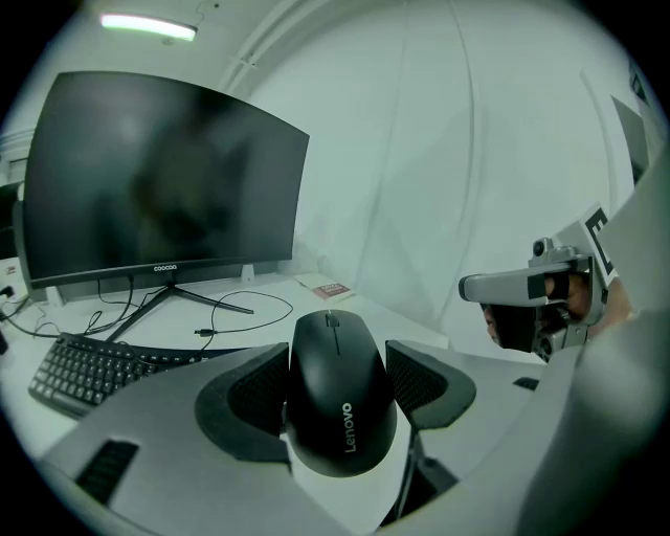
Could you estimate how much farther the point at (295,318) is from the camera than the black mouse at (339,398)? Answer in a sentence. From the viewpoint, the point at (295,318) is farther than the black mouse at (339,398) by approximately 28.8 cm.
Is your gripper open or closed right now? Open
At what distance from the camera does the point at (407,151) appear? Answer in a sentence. The camera sees the point at (407,151) at a depth of 43.1 cm.
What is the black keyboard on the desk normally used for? Typing on a computer
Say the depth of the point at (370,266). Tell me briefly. The depth at the point at (370,266) is 54.9 cm.
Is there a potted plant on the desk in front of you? No, there is no potted plant on the desk.
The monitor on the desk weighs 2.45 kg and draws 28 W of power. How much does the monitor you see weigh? The monitor weighs 2.45 kg.
